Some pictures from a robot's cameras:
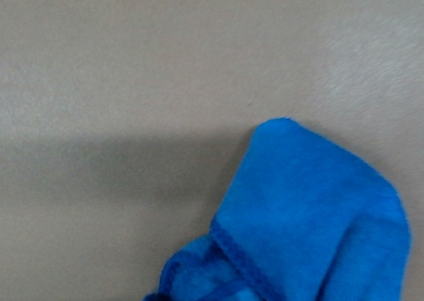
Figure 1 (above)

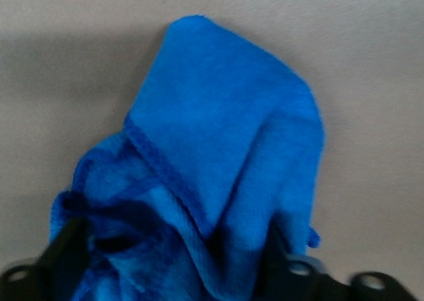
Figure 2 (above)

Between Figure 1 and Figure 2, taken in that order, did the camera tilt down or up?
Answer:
down
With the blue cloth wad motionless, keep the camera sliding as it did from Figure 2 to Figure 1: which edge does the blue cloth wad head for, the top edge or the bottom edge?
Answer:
the bottom edge
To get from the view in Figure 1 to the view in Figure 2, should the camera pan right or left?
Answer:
right
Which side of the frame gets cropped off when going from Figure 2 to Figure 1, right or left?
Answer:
right
